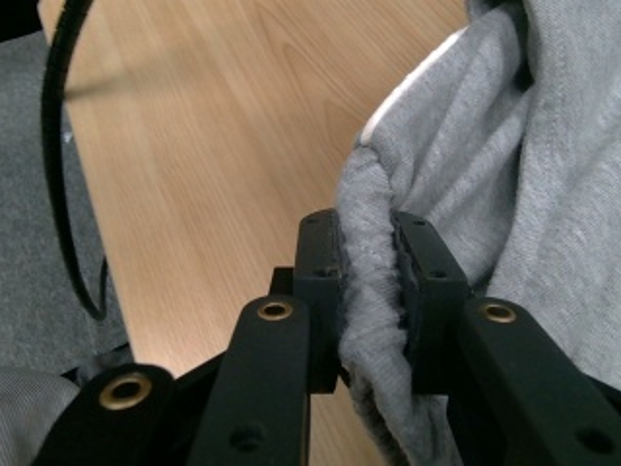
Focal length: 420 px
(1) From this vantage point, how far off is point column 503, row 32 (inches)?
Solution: 6.0 inches
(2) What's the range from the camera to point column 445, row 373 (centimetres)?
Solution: 8.2 centimetres
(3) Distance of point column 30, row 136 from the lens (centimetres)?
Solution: 108.8 centimetres
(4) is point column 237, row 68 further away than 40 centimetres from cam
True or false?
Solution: false
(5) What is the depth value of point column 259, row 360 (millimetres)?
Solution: 62 millimetres
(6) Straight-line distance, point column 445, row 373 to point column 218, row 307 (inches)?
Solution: 5.0 inches
